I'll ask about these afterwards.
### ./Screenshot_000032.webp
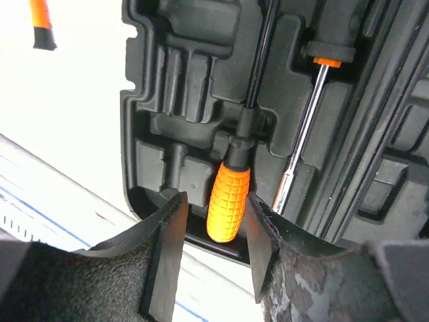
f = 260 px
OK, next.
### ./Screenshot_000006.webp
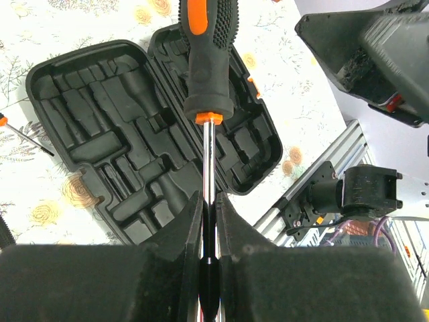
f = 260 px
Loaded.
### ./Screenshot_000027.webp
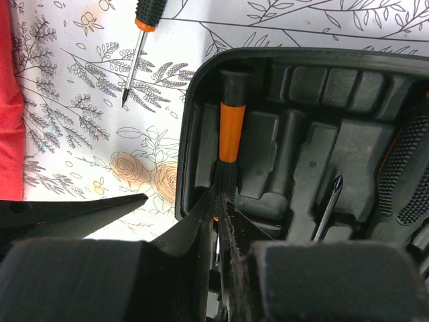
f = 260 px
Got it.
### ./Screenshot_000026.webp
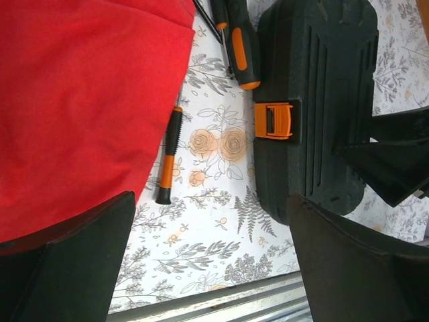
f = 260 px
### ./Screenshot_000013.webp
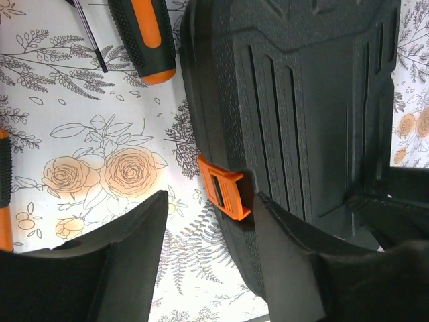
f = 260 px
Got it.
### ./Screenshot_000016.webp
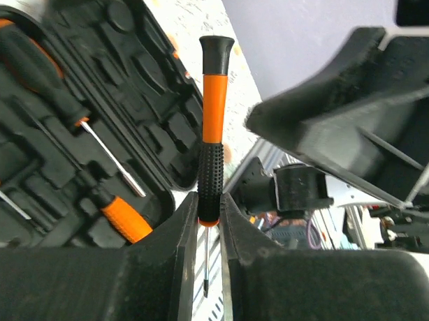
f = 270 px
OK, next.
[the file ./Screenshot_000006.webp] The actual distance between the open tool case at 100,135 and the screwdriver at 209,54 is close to 20.0 cm.
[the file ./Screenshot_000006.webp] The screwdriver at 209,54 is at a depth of 12.4 cm.
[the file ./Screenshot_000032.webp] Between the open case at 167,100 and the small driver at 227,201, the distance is 7.9 cm.
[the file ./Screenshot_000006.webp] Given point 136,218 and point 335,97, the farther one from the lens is point 335,97.
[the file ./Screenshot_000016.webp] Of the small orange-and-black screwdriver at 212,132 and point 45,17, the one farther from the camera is point 45,17.
